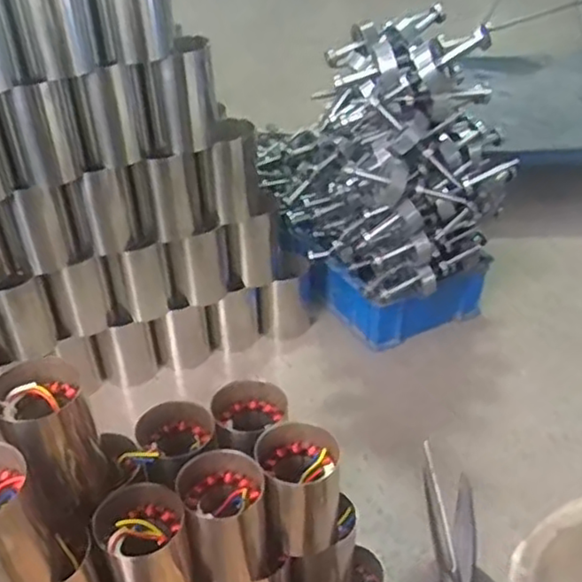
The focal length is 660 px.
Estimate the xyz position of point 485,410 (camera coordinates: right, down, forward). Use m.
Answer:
(0.369, 0.230, 1.295)

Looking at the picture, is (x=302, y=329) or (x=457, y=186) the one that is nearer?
(x=457, y=186)

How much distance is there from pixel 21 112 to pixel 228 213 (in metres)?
0.437

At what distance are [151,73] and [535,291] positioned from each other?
3.538 ft

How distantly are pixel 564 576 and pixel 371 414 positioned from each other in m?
0.455

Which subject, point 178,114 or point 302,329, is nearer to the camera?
point 178,114

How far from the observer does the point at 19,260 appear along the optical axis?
46.37 inches

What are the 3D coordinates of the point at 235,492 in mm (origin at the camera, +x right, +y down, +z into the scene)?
(-61, 224, 716)

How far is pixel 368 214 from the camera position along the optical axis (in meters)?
1.338

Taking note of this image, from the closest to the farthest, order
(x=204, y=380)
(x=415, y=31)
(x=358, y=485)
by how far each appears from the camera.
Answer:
(x=358, y=485) → (x=415, y=31) → (x=204, y=380)

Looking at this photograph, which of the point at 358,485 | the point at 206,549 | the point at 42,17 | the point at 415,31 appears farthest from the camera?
the point at 415,31

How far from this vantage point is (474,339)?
1.560 meters

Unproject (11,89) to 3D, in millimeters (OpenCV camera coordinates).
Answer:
(-432, -310, 1026)

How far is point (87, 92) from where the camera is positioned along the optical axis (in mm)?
1096

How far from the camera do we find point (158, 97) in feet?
3.799

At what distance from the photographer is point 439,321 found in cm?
161.6

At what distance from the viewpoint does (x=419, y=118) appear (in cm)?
114.3

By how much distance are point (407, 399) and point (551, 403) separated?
279 millimetres

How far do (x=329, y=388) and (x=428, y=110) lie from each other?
538 mm

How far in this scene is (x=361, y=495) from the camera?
1137 mm

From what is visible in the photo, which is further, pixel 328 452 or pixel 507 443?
pixel 507 443

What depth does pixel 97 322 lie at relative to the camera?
133.1 cm

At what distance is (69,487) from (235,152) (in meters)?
0.781
